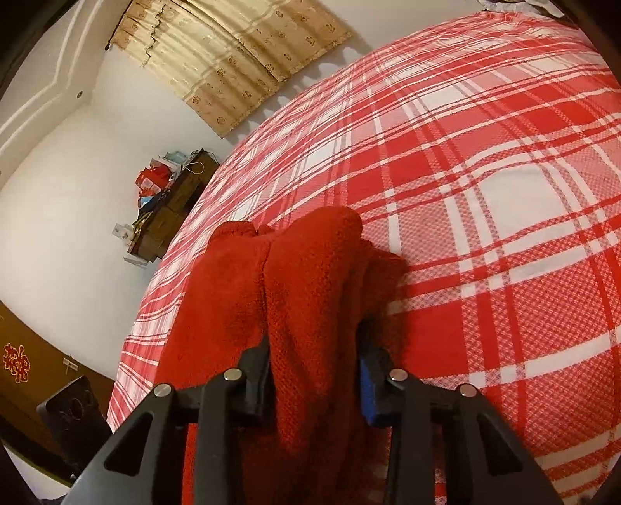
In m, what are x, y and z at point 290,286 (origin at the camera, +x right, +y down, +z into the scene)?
(-0.009, 0.008, 0.095)

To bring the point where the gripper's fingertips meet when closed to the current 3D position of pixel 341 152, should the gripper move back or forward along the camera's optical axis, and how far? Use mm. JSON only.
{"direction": "forward", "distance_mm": 107}

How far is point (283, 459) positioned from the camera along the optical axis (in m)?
0.064

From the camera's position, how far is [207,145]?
204.0cm

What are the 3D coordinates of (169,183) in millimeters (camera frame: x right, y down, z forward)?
(-1350, -789, 1839)

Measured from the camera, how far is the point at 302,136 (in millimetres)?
381

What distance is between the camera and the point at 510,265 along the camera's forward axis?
79mm

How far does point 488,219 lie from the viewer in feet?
0.313

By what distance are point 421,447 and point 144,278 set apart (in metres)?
2.451

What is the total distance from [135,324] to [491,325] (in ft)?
2.687

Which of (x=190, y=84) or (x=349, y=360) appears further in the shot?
(x=190, y=84)

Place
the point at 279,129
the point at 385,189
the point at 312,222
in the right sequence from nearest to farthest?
the point at 312,222
the point at 385,189
the point at 279,129

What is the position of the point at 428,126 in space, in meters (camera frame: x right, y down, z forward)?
(0.099, -0.121, 0.162)

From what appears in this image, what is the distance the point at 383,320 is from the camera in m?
0.110

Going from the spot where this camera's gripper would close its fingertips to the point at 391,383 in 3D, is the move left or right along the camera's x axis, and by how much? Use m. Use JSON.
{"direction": "right", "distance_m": 0.025}

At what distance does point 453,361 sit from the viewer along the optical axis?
7.9 cm

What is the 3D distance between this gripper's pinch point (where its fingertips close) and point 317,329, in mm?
48

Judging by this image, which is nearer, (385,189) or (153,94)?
(385,189)

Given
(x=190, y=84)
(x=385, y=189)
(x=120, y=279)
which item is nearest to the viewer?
(x=385, y=189)

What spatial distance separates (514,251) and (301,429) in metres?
0.115

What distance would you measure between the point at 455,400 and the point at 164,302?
562 millimetres

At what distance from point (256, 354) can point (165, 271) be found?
0.651 meters

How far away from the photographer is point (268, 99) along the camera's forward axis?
1.615 meters

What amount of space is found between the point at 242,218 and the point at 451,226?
29.4 centimetres

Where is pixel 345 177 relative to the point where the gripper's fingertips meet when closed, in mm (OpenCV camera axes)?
(28, -117, 73)

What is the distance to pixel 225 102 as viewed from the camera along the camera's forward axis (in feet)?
5.199

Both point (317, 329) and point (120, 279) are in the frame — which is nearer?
point (317, 329)
